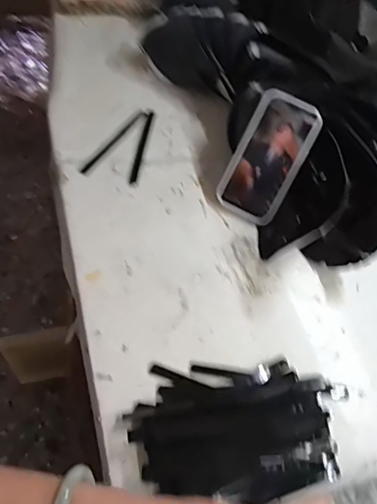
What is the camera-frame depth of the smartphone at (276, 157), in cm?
63.8
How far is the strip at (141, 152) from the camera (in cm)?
70.6
